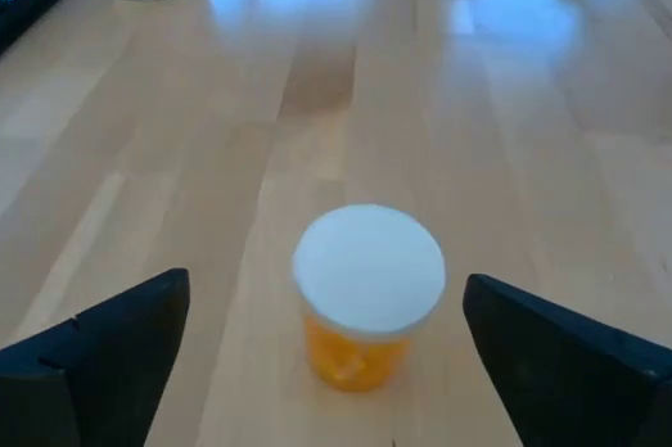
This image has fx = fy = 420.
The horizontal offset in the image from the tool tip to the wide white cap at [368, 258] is 0.014 m to the right.
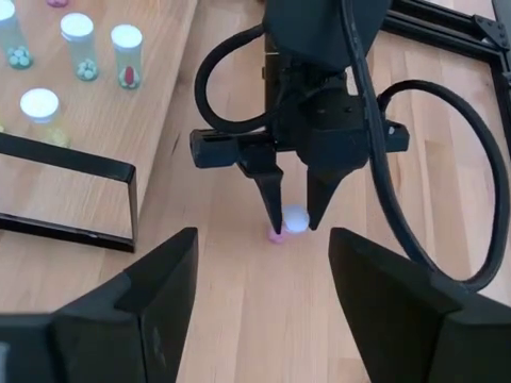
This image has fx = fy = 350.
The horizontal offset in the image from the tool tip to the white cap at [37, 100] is 0.160 m to the left.
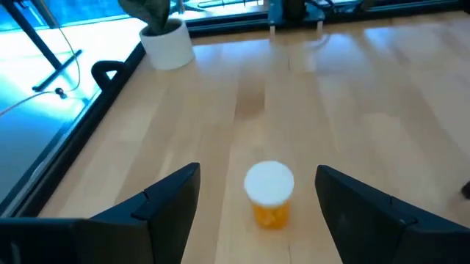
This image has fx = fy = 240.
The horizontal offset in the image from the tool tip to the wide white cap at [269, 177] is 0.020 m to the right.
